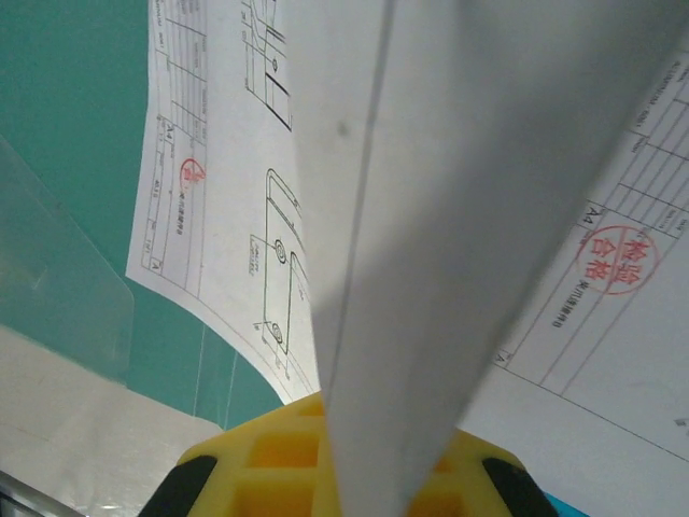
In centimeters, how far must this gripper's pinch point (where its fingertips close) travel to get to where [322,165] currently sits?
9.5

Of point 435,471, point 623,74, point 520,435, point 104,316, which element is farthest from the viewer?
point 104,316

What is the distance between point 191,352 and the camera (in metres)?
0.224

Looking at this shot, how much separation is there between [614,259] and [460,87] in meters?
0.079

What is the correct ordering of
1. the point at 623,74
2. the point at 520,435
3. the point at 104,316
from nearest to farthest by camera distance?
the point at 623,74 → the point at 520,435 → the point at 104,316

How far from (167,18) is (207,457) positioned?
18.0 cm

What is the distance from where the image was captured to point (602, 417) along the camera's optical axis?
162mm

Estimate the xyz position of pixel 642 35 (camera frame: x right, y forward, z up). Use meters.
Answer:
(0.090, 0.126, 0.067)

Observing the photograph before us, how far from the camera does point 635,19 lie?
12.5 cm

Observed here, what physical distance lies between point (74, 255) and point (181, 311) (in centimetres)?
7.3

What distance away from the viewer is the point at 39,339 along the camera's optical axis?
0.265 m

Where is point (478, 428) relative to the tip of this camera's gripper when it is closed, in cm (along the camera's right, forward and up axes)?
(5.7, 8.7, -3.9)

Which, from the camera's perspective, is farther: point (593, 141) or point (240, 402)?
point (240, 402)

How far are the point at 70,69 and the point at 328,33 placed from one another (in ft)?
0.439

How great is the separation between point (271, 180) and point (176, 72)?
0.063 meters

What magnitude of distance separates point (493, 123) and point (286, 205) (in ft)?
0.286

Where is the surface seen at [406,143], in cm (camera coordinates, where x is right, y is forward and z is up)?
(2.2, 14.5, 3.9)

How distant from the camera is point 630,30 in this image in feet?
0.414

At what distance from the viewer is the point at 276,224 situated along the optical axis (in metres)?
0.185

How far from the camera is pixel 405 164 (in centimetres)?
14.6

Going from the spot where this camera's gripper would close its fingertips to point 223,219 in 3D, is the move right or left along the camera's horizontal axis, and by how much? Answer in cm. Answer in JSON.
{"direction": "left", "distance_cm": 5.6}

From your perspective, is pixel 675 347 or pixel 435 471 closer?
pixel 435 471

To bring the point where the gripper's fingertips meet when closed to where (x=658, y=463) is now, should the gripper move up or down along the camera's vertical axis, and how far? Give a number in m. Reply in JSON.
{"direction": "down", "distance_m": 0.044}

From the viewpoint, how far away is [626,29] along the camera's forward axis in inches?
4.97

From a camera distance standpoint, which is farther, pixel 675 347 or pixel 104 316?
pixel 104 316

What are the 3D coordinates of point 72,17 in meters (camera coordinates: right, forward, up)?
(-0.122, 0.190, 0.109)

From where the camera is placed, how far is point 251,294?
19.9 cm
